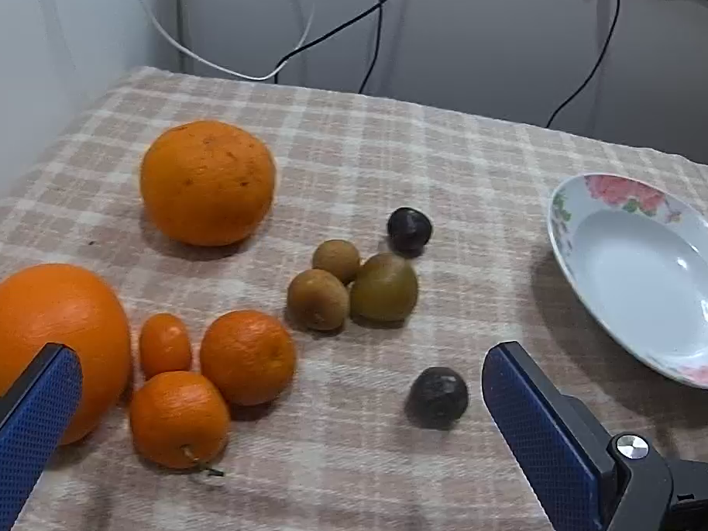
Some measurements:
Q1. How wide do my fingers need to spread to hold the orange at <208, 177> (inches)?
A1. 2.8 in.

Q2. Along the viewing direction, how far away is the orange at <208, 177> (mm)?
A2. 229 mm.

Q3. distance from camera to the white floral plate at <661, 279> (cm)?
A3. 23.5 cm.

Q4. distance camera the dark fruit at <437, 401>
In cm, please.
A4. 17.1 cm.

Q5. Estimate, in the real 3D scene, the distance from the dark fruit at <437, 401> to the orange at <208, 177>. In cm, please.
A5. 14.6 cm.

